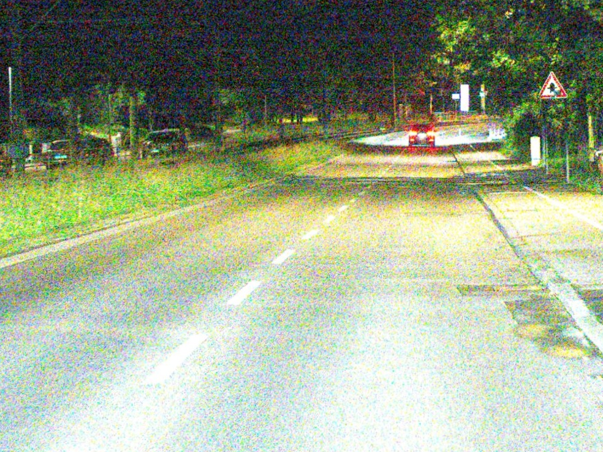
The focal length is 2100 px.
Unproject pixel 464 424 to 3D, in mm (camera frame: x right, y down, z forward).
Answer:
(866, 1046, 11121)

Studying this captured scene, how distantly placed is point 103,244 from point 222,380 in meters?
14.9

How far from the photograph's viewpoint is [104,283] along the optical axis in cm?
2083

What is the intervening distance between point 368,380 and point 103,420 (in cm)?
242

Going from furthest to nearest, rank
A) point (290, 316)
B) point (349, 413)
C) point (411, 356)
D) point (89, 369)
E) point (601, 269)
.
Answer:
point (601, 269)
point (290, 316)
point (411, 356)
point (89, 369)
point (349, 413)

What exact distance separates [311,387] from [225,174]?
40040mm

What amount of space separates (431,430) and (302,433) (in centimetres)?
73

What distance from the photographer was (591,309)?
57.8 ft

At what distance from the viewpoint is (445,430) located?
1103cm

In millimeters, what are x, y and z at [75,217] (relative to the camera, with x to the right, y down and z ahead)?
(-3385, -130, 31659)

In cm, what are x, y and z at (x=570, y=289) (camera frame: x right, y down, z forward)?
(261, 61, 2031)

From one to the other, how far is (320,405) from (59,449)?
7.00 feet

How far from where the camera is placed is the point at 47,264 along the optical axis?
77.6 ft

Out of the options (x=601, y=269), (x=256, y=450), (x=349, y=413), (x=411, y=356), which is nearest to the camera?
(x=256, y=450)

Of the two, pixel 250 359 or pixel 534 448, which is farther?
pixel 250 359

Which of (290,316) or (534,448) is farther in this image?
(290,316)

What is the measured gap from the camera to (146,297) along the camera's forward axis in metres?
19.4

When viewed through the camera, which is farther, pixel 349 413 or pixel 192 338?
pixel 192 338

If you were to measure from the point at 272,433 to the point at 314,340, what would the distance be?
16.4 ft

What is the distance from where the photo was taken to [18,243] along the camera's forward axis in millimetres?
25605

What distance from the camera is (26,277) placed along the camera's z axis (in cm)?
2190

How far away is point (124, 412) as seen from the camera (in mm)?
11499

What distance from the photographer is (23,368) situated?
1372 centimetres
